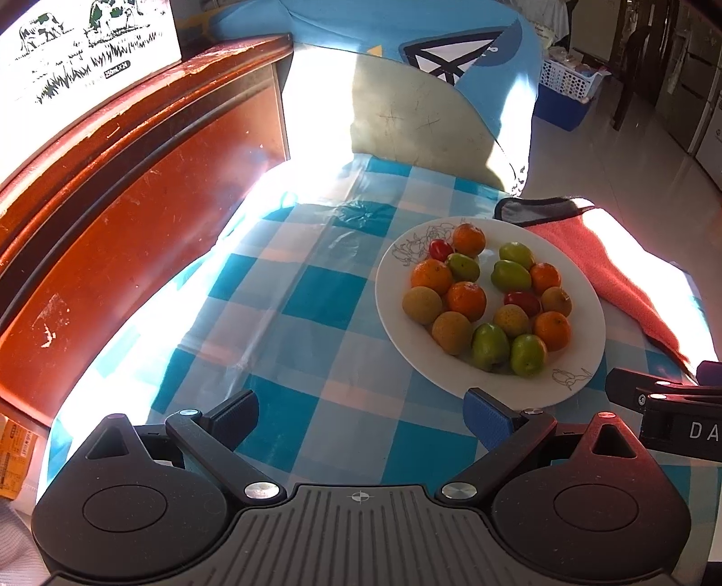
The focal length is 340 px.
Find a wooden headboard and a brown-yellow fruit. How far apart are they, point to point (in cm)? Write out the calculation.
Wooden headboard: at (139, 188), depth ≈ 21.8 cm
Brown-yellow fruit: at (452, 330), depth ≈ 22.5 cm
Difference across the image ≈ 26.9 cm
Depth difference = 22.5 - 21.8 = 0.7 cm
Distance = sqrt(difference across the image^2 + depth difference^2) = sqrt(26.9^2 + 0.7^2) = 26.9 cm
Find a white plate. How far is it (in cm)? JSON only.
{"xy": [570, 369], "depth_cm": 21.7}
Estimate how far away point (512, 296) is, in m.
0.249
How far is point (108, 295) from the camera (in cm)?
21.8
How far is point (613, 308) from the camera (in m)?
0.265
